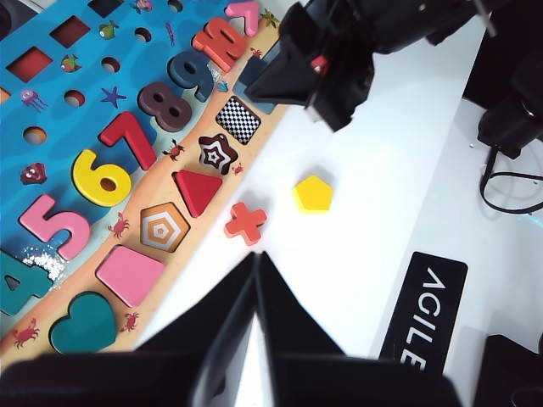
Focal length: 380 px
- pixel (x=268, y=186) camera distance: 15.3 inches
- camera-to-pixel (x=171, y=164) distance: 13.6 inches
- pixel (x=372, y=243) distance from pixel (x=108, y=109): 11.5 inches
- pixel (x=104, y=264) camera distance: 11.5 inches
- depth excess of pixel (x=372, y=243) over pixel (x=108, y=109): 3.8 inches
- depth of pixel (x=134, y=80): 13.6 inches
